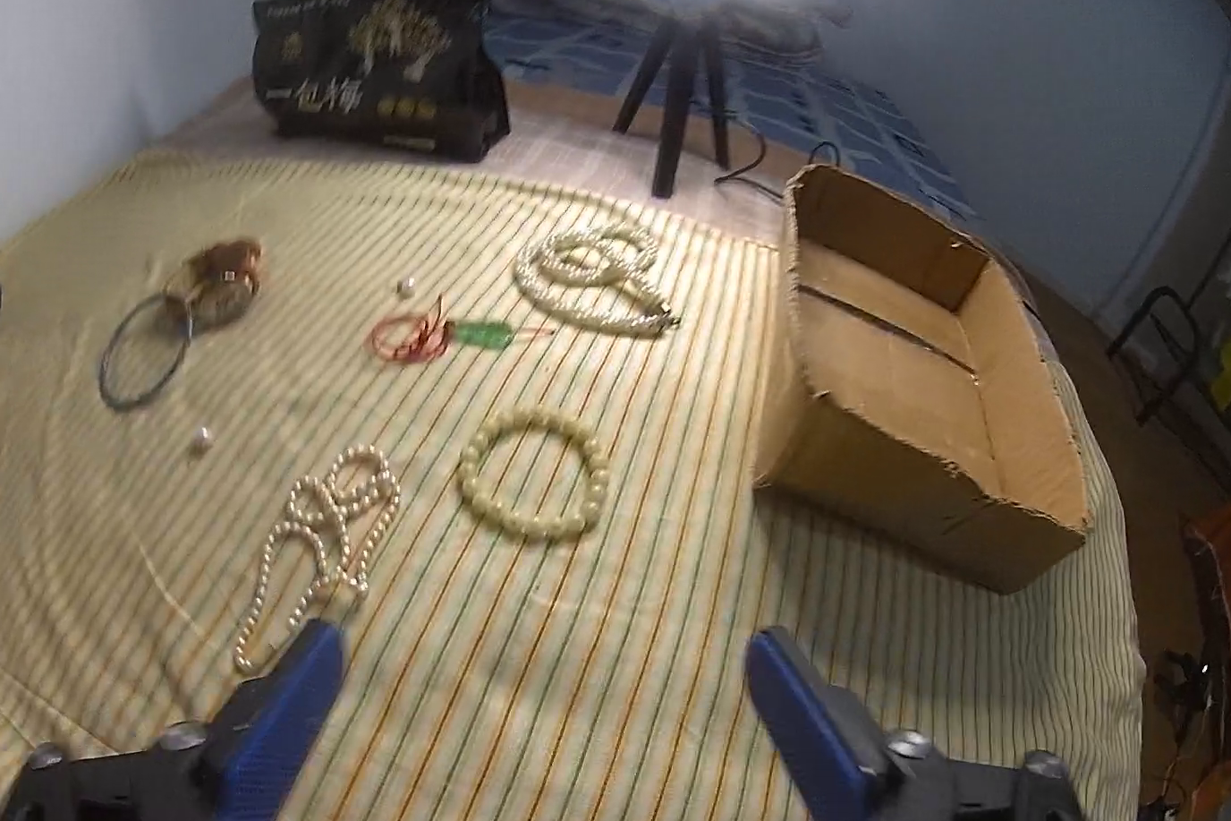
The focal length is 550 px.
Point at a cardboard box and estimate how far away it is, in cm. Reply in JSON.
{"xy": [917, 416], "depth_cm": 25.5}
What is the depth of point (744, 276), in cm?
31.7
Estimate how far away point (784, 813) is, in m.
0.152
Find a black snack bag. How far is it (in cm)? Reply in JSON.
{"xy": [380, 64], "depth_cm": 33.4}
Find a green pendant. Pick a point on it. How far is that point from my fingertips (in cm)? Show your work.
Where the fingertips would meet: pixel (545, 623), depth ≈ 12.9 cm
Green pendant: pixel (494, 335), depth ≈ 26.5 cm
Forward = object depth − fingertip depth = 26.5 − 12.9 = 13.6 cm
Right of the fingertips ≈ -2.4 cm
Down from the fingertips ≈ -10.3 cm
Straight-line distance = √(forward² + right² + down²) = √(13.6² + (-2.4)² + (-10.3)²) = 17.2 cm
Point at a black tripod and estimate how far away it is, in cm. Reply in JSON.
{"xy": [683, 40], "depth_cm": 31.1}
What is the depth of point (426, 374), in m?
0.247
